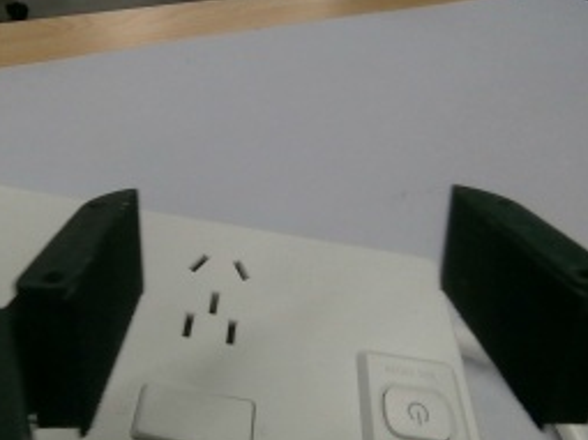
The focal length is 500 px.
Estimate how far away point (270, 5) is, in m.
0.435
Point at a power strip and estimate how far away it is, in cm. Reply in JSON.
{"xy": [291, 367], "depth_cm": 13.9}
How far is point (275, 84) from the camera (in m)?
0.303
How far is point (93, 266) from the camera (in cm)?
7.5
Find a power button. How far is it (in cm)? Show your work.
Pixel: (416, 406)
Endpoints: (384, 409), (450, 419)
Apparent size = √((450 − 384)² + (419 − 409)²) = 67 px
Actual size ≈ 1.8 cm
Distance from the camera = focal length × actual size ÷ apparent size = 500 × 1.8 ÷ 67 = 13.4 cm
